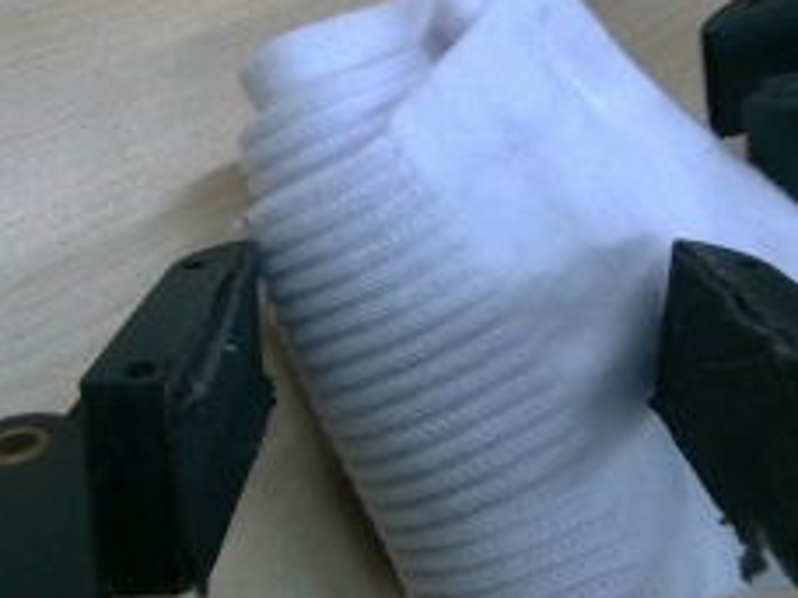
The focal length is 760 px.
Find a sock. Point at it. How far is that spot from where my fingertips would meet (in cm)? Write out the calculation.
Where the fingertips would meet: at (467, 292), depth ≈ 11.4 cm
Sock: at (502, 330), depth ≈ 9.6 cm
Ahead = object depth - fingertip depth = 9.6 - 11.4 = -1.8 cm
Right of the fingertips ≈ 0.3 cm
Down from the fingertips ≈ 0.4 cm
Total distance = sqrt(ahead^2 + right^2 + down^2) = sqrt((-1.8)^2 + 0.3^2 + 0.4^2) = 1.9 cm
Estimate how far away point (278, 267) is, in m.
0.091
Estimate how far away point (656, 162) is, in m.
0.097
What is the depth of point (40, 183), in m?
0.111
